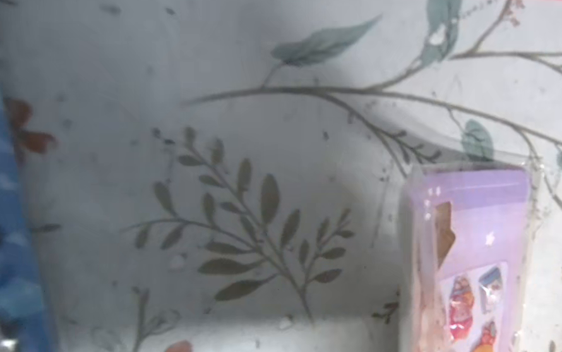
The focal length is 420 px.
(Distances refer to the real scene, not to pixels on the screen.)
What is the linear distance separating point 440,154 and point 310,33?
47 millimetres

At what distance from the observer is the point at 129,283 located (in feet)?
0.36

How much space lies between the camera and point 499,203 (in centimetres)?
12.1

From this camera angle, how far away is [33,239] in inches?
4.17

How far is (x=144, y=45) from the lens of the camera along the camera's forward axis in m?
0.10

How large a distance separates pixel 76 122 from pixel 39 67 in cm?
1.1

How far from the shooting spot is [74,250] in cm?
10.7

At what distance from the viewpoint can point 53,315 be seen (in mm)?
108

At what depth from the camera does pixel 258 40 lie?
0.11 meters

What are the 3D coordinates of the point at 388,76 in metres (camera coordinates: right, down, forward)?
(0.029, -0.025, 0.114)

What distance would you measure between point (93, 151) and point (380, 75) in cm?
6.8

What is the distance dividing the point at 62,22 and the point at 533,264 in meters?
0.14

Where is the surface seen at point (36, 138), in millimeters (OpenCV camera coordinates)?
(-46, -6, 104)

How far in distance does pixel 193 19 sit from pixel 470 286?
0.10m

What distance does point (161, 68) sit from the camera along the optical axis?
0.10 m

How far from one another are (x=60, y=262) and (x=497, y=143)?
116mm

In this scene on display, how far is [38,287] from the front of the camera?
0.348 feet

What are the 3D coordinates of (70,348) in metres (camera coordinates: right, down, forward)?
(-0.046, 0.038, 0.109)
